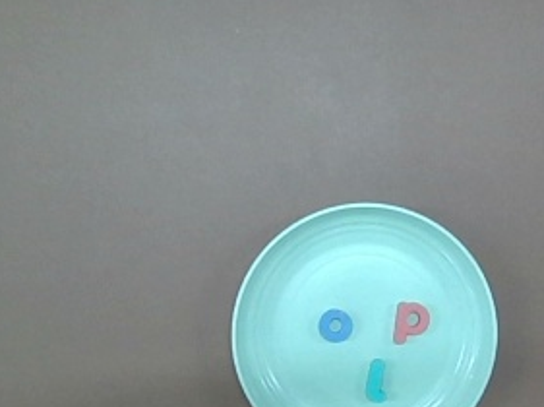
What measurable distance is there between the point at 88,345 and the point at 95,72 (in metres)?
0.202

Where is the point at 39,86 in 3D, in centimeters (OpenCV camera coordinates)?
(-16.6, -8.3, 58.5)

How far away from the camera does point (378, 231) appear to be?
0.564 m

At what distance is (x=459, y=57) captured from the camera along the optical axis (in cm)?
57.2

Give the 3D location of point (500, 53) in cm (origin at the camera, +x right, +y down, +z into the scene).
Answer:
(17.4, -11.3, 57.0)

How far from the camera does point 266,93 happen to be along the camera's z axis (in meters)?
0.578

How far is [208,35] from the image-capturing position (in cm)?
58.0

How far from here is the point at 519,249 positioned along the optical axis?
567mm

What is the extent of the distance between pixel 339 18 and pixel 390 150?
0.340 ft

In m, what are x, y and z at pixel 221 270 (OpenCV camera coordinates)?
(-0.037, 0.052, 0.577)

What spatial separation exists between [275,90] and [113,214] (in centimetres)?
15.2

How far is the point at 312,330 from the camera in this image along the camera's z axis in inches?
22.38

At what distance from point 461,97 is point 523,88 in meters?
0.049

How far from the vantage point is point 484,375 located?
53.9cm

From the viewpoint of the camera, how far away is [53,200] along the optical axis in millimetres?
583

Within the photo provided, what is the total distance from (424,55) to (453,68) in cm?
2.4

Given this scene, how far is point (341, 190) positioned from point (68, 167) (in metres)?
0.202

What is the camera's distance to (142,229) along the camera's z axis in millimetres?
580
